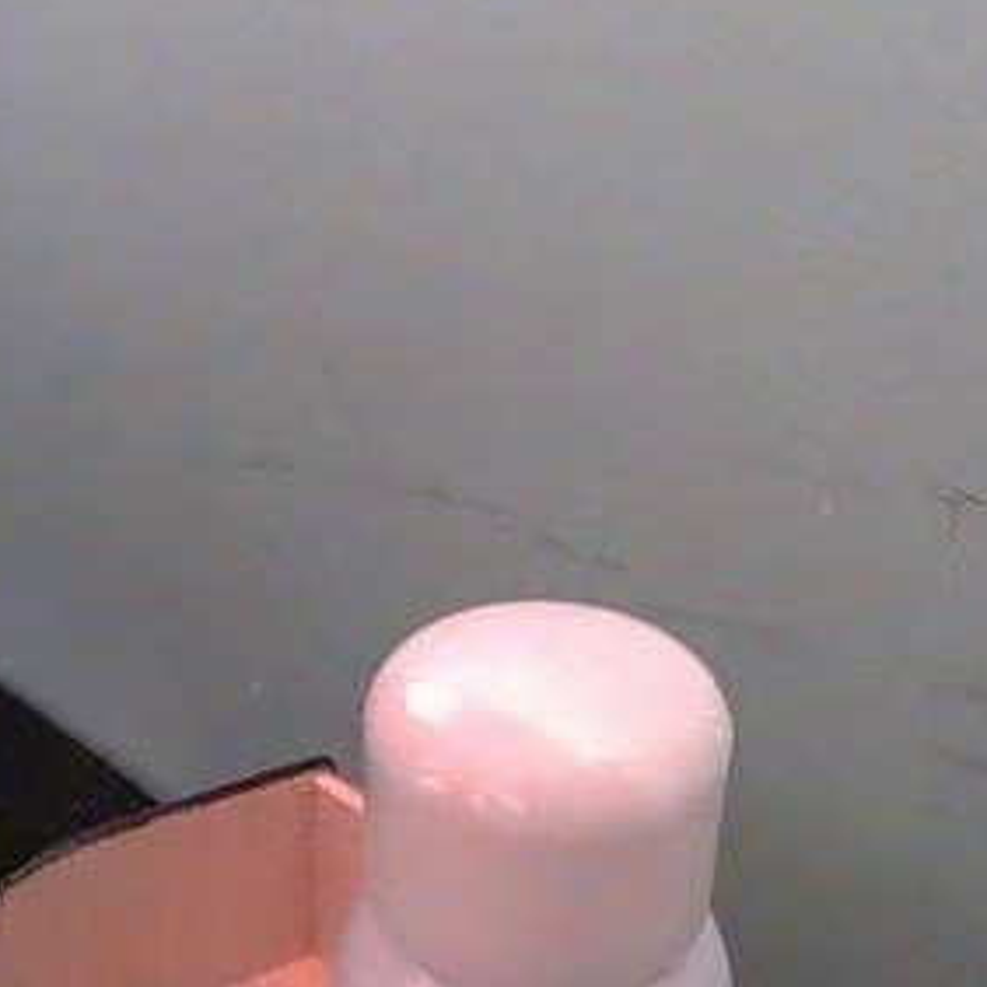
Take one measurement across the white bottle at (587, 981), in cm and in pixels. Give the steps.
Physical span ≈ 3.9 cm
Endpoints: (334, 981), (729, 981)
Apparent span = 729 - 334 = 395 px
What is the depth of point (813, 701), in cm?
34.9
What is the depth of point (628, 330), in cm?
36.8
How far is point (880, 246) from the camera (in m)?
0.31
